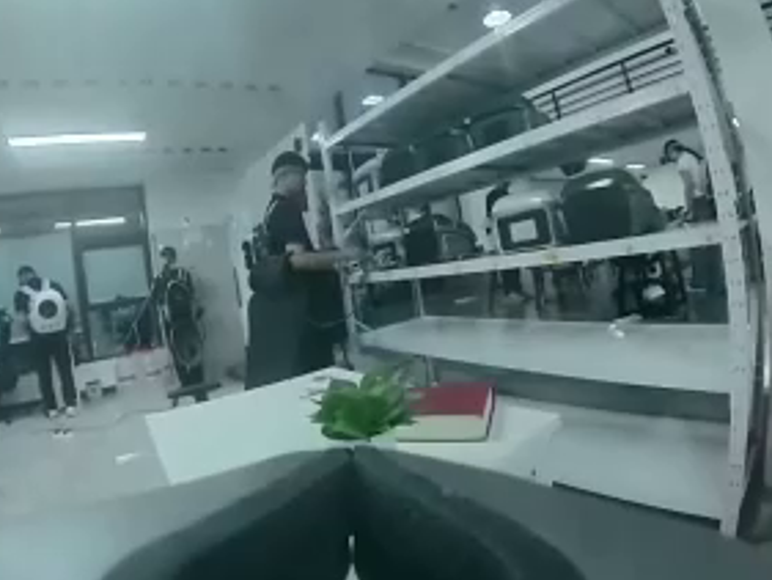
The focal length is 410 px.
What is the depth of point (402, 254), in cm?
224.7
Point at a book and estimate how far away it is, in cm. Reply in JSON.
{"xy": [454, 410], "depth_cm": 66.1}
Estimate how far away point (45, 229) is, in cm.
418.8
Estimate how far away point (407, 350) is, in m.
1.991
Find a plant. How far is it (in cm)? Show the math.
Pixel: (364, 410)
Edge pixels: (314, 417), (408, 399)
Span in the image = √((408 - 314)² + (417 - 399)²) = 96 px
Actual span ≈ 12.4 cm
Depth = focal length × actual span / span in the image = 410 × 12.4 / 96 = 53.0 cm
